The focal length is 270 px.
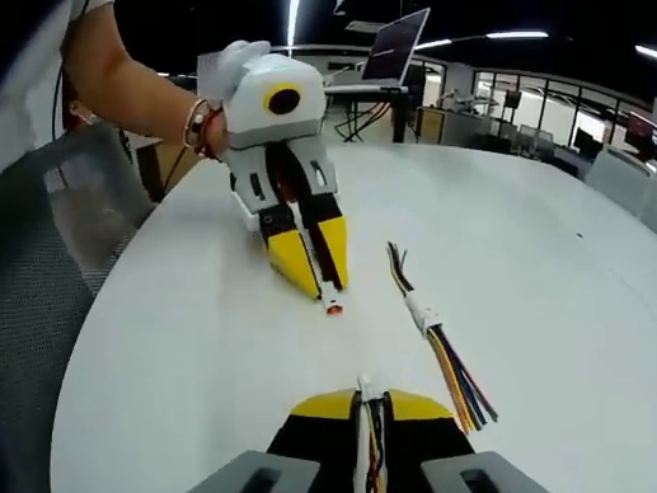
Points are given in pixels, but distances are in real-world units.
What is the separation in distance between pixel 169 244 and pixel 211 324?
0.139 meters

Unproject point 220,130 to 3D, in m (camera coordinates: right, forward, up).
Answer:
(-0.102, 0.218, 0.108)

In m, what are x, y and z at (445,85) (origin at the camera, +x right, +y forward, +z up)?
(2.558, 5.074, 3.893)

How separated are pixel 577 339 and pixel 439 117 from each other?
516.3 centimetres

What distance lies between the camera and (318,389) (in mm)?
122

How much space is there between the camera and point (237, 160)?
0.636ft

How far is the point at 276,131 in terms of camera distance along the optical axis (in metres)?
0.192

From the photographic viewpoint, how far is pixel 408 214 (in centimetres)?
29.0

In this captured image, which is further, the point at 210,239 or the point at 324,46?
the point at 324,46

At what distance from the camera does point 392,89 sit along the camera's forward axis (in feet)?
1.784

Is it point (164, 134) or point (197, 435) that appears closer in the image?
point (197, 435)

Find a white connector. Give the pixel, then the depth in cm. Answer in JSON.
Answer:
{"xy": [427, 314], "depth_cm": 14.7}

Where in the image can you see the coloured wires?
(374,473)

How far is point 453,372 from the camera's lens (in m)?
0.120

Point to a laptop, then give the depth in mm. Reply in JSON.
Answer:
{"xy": [395, 47], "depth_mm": 577}

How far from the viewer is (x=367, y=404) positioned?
0.370ft

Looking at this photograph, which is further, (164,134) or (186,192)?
(186,192)

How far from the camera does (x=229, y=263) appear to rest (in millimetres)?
217

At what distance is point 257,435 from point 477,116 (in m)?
5.643

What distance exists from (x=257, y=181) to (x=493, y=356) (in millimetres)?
200
